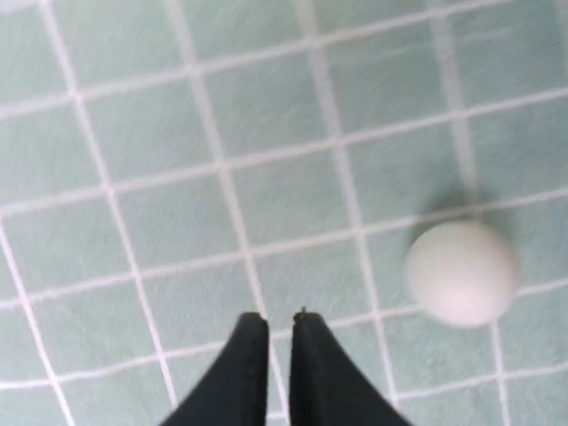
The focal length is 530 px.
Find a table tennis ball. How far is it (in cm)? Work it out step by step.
Location: (461, 264)
Edges: (411, 247), (512, 298)
Size in the image = √((512 - 411)² + (298 - 247)²) = 113 px
Real size ≈ 4.6 cm
Depth = focal length · real size / size in the image = 530 · 4.6 / 113 = 21.6 cm
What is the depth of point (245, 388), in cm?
8.3
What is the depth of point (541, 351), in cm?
22.9
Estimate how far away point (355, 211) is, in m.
0.216
